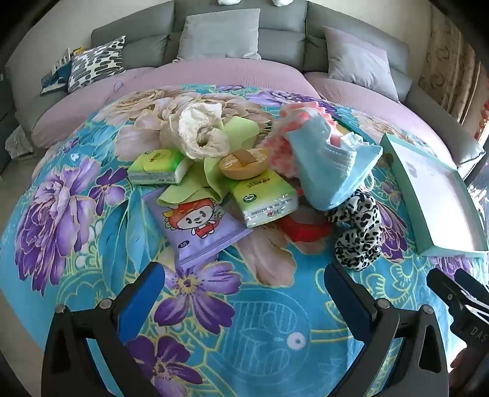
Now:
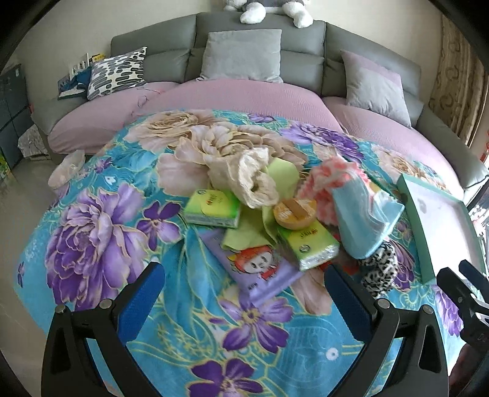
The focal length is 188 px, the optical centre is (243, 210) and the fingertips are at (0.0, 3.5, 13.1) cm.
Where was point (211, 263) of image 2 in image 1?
[149, 223]
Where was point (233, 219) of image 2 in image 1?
[173, 173]
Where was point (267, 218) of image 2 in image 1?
[212, 170]
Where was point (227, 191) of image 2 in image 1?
[173, 147]
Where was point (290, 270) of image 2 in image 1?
[235, 227]
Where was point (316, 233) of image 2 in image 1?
[268, 182]
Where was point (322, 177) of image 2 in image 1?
[279, 123]
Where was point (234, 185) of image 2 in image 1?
[174, 137]
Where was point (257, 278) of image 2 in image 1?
[190, 235]
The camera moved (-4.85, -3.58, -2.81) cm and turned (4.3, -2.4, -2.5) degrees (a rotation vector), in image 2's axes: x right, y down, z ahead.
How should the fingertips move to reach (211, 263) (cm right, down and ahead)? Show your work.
Same point in image 1: (149, 223)
Lens distortion: too large to triangulate
Estimated depth ~ 19.4 cm
Right of the camera ~ -3.5 cm
Down from the camera ~ 5.7 cm
Offset = (right, down, depth) - fingertips = (-3.5, 5.7, 19.4) - (0.0, 3.5, 13.1) = (-3.5, 2.2, 6.3) cm
Between the fingers? no
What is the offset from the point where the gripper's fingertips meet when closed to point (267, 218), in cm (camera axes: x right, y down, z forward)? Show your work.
Same point in image 1: (212, 170)
Lens distortion: small
Corrected for the turn = (212, 170) rotated by (-4.3, 2.4, 2.5) degrees = (222, 184)
Parallax in x = 222 - 267 = -45 px
Pixels from centre = 222 - 243 = -21 px
Depth = (focal length * move right - pixels from centre * move ahead) / parallax = (188 * (-4.85) - (-21) * (-2.81)) / (-45) = (-911.8 - 59.01) / (-45) = -970.81 / (-45) = 21.6 cm
Right of the camera = (x - centre x) * depth / focal length = (267 - 243) * 21.6 / 188 = 2.8 cm
Down from the camera = (y - centre y) * depth / focal length = (218 - 210) * 21.6 / 188 = 0.9 cm
Offset = (right, down, depth) - fingertips = (2.8, 0.9, 21.6) - (0.0, 3.5, 13.1) = (2.8, -2.6, 8.5) cm
Between the fingers? no
